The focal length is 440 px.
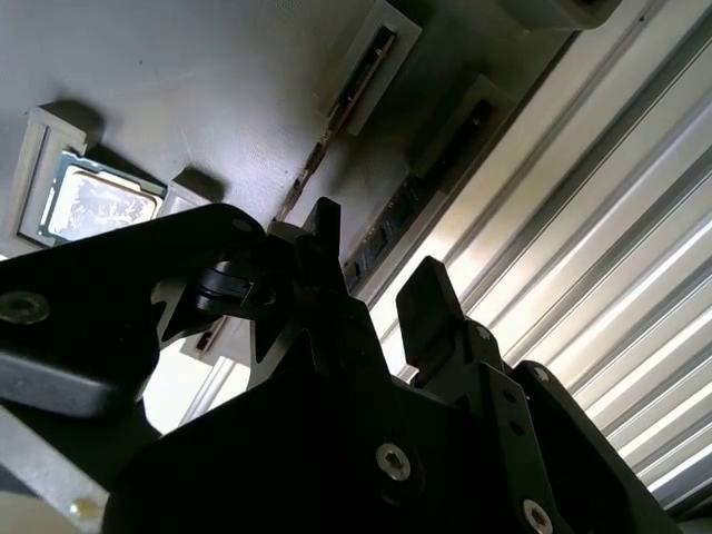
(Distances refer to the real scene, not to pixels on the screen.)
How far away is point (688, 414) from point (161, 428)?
28.4 cm

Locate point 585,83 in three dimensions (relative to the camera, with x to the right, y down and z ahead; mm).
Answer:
(82, -65, 155)

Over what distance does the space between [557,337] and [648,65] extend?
11.9 cm

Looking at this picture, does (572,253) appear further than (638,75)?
Yes

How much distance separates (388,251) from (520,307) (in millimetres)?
82

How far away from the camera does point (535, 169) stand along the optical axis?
17.0 centimetres

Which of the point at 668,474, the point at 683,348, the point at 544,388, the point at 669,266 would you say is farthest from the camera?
the point at 668,474

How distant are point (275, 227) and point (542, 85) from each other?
4.28 inches

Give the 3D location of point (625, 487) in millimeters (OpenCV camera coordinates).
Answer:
(49, 41, 79)

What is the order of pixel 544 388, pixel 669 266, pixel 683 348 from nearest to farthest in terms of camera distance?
pixel 544 388
pixel 669 266
pixel 683 348

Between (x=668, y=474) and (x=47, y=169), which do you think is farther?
(x=668, y=474)

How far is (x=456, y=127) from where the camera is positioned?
134 mm

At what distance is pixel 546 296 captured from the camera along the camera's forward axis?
0.20m

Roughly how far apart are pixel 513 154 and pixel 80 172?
0.514 feet

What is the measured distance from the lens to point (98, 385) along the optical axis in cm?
6.0

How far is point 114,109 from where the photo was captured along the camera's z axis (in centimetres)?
15.2

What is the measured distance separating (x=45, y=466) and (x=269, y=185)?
0.401ft

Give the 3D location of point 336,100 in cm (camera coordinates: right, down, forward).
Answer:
(-0.5, -4.9, 13.1)

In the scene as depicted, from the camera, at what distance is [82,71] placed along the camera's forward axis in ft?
0.48

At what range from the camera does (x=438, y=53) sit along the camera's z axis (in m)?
0.14

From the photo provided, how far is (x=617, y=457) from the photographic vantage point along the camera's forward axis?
0.09 meters

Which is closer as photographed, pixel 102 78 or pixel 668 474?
pixel 102 78

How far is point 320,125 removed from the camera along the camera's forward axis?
15.4 cm
